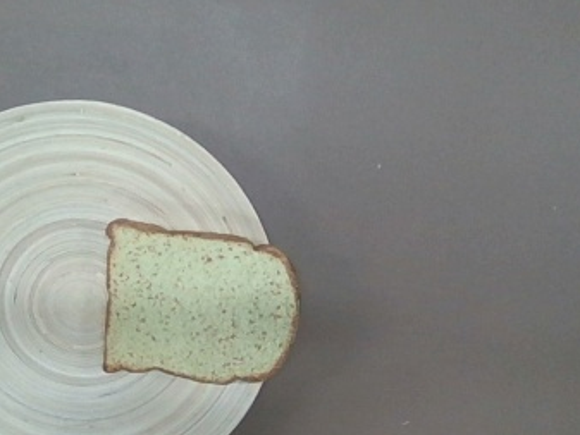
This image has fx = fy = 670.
Cutting the print down the middle and keeping only the right piece, would you still have most of the bread at <200, 303>?
[A] yes
[B] no
B
Hit the bread at <200, 303> sideways toward the nearest side edge of the frame. Which way is that, left or right?
[A] right
[B] left
B
